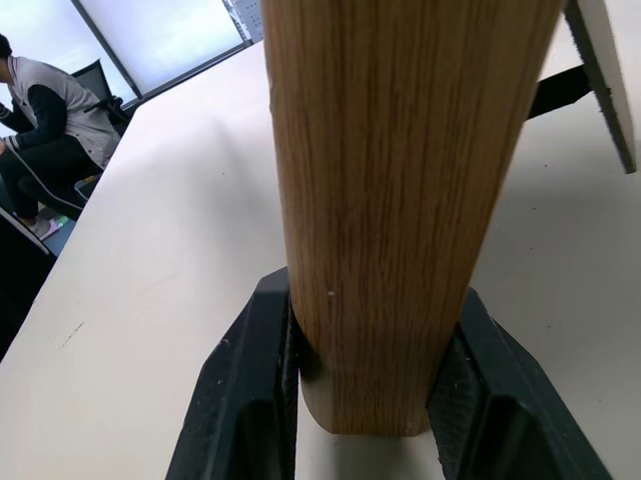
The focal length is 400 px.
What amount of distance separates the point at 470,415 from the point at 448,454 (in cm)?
1.3

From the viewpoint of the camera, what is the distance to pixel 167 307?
167mm

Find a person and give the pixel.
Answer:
[39,111]

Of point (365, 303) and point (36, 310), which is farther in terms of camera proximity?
point (36, 310)

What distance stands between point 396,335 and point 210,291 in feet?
0.374

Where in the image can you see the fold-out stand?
(601, 70)

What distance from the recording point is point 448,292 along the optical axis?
59 mm

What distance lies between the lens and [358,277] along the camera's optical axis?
5.7 cm

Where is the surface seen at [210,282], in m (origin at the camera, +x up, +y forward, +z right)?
(-0.018, 0.168, -0.044)

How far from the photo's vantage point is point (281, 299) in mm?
71

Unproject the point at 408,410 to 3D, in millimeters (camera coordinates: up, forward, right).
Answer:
(-36, 81, 19)

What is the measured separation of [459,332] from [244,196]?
16.5 cm

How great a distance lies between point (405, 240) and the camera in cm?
5.5

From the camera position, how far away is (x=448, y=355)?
0.066 metres

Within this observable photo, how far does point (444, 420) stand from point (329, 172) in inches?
1.98

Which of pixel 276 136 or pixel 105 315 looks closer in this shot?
pixel 276 136

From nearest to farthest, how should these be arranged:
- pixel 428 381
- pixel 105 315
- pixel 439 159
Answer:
pixel 439 159 < pixel 428 381 < pixel 105 315

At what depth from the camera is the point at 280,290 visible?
0.073 meters

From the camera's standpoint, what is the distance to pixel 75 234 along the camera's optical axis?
28.8 centimetres
